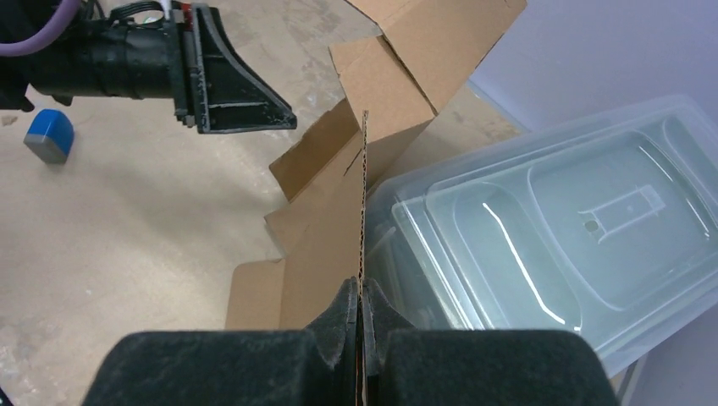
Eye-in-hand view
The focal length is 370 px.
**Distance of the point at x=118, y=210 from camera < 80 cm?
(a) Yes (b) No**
a

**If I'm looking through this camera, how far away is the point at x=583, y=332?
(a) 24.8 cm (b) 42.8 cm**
a

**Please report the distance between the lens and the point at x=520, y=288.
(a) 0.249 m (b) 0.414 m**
a

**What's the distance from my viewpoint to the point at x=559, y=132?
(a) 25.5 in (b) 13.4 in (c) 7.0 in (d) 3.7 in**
b

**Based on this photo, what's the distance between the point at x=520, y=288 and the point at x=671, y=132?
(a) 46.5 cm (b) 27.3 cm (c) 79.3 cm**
b

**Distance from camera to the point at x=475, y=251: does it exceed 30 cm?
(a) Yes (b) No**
b

